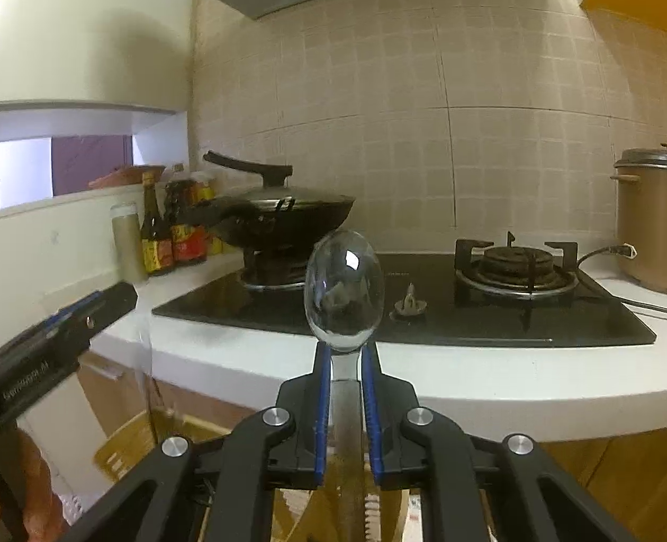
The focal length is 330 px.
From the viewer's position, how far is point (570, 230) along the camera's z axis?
65.7 cm

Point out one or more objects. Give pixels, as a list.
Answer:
- spoon (346, 292)

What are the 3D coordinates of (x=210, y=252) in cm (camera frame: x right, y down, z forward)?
(-38.4, -5.7, 96.6)

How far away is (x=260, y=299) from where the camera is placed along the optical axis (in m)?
0.516

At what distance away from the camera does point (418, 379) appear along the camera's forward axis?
0.272 meters

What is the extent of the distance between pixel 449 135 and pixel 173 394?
792 millimetres

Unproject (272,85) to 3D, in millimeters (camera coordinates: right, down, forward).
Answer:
(-185, -548, 840)

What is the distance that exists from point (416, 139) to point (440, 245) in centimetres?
27.6

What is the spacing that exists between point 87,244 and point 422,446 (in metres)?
0.872

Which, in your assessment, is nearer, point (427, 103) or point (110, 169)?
point (427, 103)

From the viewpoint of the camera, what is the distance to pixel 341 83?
0.773 metres

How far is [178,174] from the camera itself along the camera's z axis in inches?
34.08

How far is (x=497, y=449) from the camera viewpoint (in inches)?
2.52

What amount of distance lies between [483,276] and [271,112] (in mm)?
740

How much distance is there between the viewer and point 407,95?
0.724 metres

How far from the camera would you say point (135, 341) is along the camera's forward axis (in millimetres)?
392

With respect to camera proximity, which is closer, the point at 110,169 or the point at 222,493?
the point at 222,493
